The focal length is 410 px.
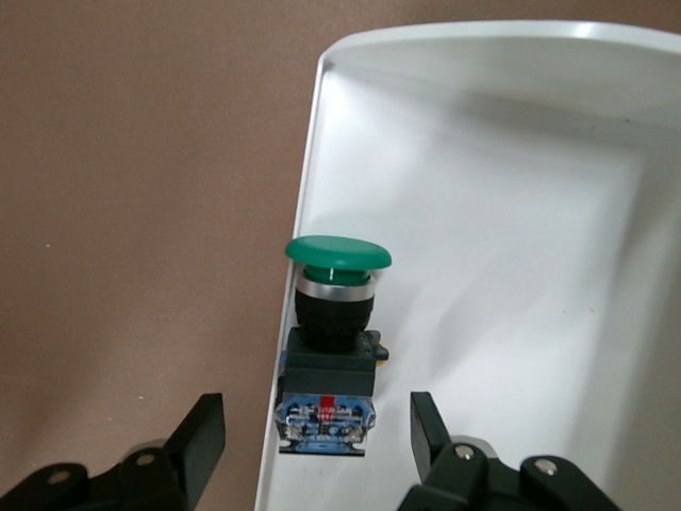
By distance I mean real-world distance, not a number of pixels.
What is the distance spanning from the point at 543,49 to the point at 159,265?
22.2cm

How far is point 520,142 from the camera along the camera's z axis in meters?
0.172

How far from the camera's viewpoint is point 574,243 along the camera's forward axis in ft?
0.584

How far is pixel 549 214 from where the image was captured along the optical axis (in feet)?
0.582

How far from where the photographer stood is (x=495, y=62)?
13.4 cm

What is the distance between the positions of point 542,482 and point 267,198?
7.72 inches

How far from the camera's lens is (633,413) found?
0.178m

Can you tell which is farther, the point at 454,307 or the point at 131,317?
the point at 131,317

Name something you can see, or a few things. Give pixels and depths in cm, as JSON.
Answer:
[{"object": "green-capped black button", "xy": [329, 340], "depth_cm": 14.5}]

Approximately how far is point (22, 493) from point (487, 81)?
7.30 inches

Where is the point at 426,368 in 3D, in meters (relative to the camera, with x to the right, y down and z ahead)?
(0.039, 0.052, 0.193)

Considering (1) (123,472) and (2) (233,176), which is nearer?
(1) (123,472)

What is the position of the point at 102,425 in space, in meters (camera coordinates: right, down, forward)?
(-0.154, 0.108, 0.261)

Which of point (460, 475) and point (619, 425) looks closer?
point (460, 475)

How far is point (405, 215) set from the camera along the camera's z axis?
0.576ft

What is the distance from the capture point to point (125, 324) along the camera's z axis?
25.2cm

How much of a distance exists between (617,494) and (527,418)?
0.046m

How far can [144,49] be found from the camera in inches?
9.01
